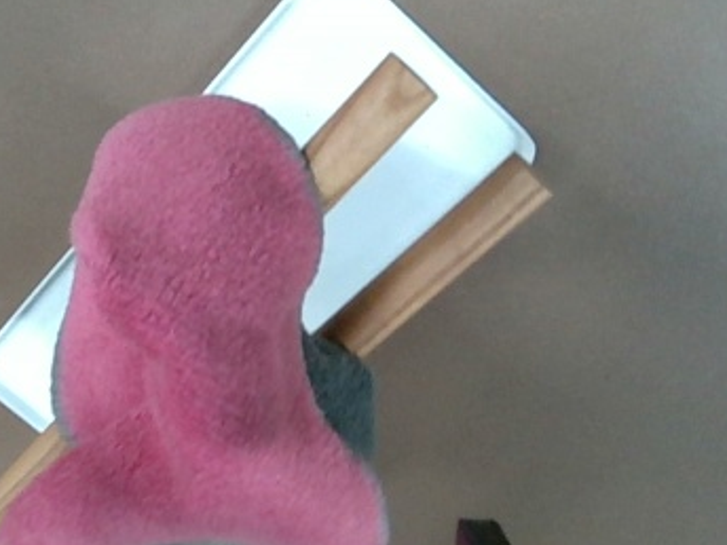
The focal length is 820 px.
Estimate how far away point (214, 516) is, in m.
0.180
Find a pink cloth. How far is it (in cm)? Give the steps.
Location: (206, 444)
Edge pixels: (174, 100), (190, 544)
Size in the image = √((190 − 174)² + (544 − 100)²) = 444 px
Actual size ≈ 9.9 cm
Distance = focal length × actual size / size in the image = 820 × 9.9 / 444 = 18.3 cm
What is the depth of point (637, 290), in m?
0.317
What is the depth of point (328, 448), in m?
0.181
